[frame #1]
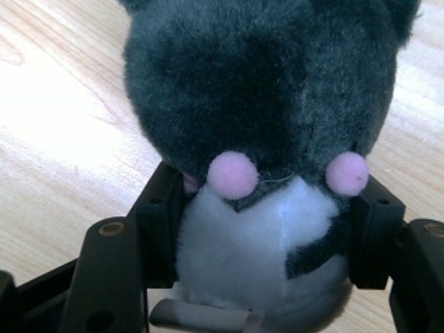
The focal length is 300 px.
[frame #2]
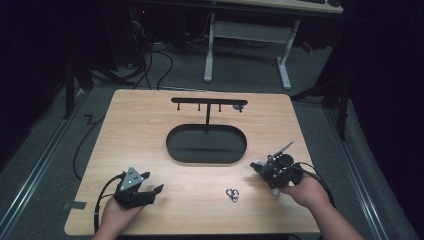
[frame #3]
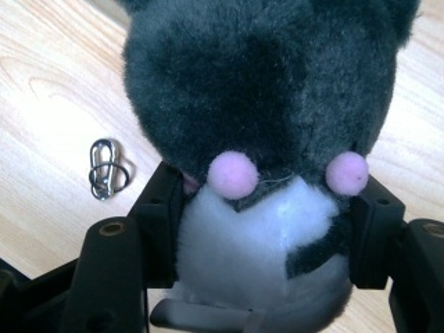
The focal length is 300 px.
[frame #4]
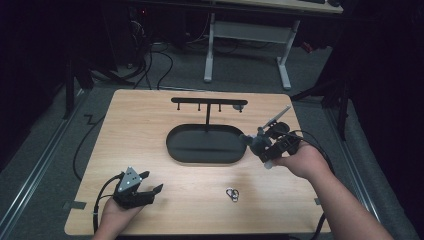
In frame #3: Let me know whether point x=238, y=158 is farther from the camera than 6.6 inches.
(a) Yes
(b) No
b

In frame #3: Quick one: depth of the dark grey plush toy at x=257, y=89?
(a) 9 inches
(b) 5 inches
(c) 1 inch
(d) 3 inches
d

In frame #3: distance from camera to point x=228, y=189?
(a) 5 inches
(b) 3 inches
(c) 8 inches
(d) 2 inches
b

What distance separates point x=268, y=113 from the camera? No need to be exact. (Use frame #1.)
3 inches

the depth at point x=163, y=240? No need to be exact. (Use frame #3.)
3 inches

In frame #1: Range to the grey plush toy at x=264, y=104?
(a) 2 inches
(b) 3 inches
b

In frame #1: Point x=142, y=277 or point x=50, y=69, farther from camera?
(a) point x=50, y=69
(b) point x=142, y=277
a

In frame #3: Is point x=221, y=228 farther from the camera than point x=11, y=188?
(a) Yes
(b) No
b

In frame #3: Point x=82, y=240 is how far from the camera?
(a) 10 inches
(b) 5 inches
a

